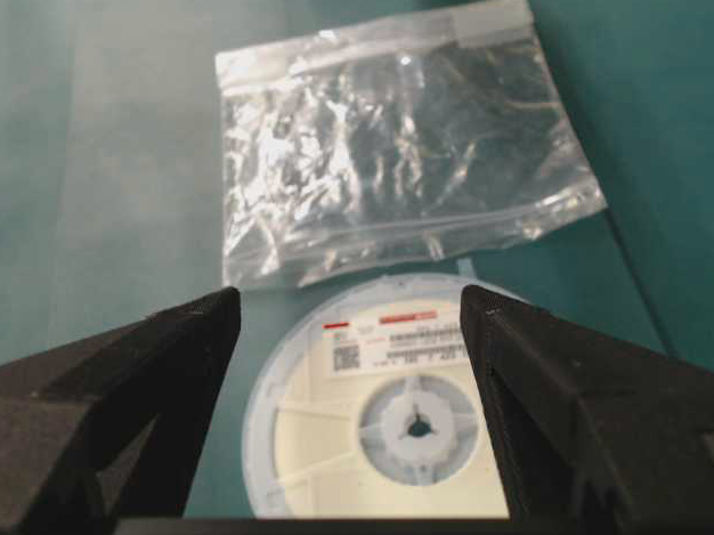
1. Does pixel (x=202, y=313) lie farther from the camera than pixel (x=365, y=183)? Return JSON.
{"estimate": false}
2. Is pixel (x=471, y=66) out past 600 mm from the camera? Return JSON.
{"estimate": false}
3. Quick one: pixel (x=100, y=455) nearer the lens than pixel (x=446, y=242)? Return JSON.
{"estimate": true}
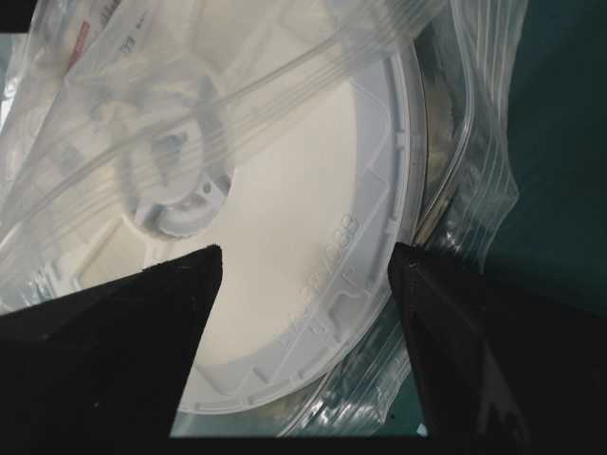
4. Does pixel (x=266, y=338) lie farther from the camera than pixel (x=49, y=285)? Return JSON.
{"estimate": false}
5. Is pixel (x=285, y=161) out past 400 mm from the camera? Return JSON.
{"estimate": false}
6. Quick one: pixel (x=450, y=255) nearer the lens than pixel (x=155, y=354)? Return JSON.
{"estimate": false}
